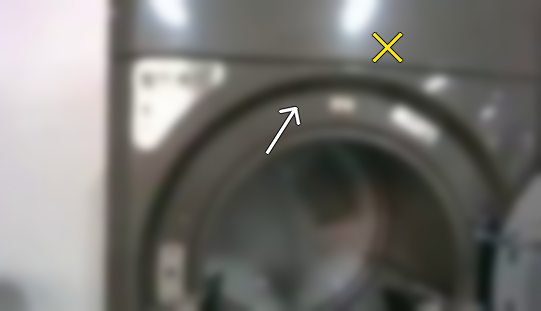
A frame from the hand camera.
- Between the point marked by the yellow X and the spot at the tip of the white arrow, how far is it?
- Approx. 5.8 centimetres.
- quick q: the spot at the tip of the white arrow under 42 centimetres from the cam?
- Yes.
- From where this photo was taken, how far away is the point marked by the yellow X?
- Approx. 19.8 centimetres.
